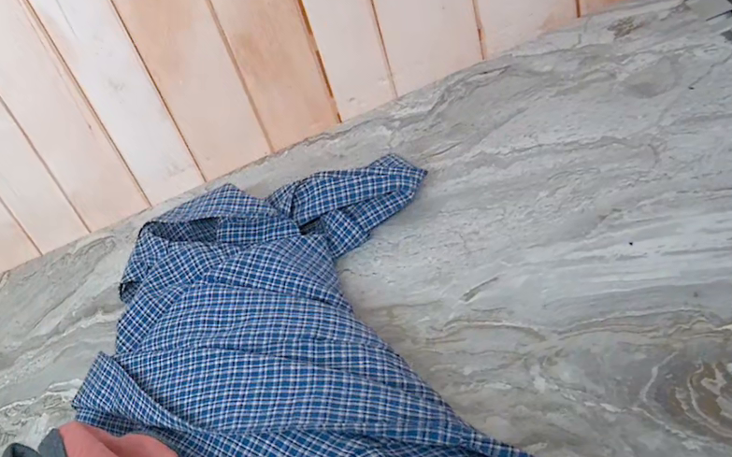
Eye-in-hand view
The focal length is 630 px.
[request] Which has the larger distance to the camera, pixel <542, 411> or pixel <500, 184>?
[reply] Pixel <500, 184>, by depth.
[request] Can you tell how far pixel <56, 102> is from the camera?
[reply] I'd say 55.4 centimetres.
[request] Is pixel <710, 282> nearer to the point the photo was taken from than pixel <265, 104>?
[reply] yes
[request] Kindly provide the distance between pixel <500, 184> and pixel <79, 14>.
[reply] That's roughly 35.6 centimetres.
